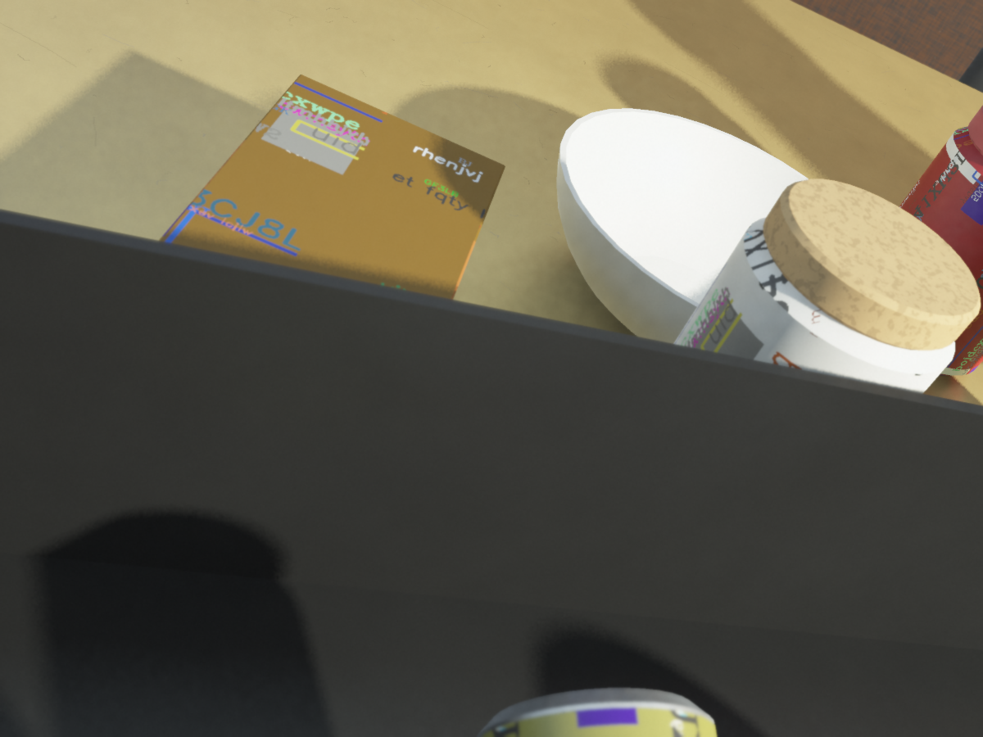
How far do you reckon point (939, 330) is from point (650, 219)? Use mm.

approx. 254 mm

Work out how far point (597, 261) is from the camera's viewpoint. Use mm.

approx. 462 mm

Which of these two is further from the camera: point (931, 704), point (650, 219)?

point (650, 219)

What is the depth value of point (937, 385)? Use mm.

approx. 582 mm

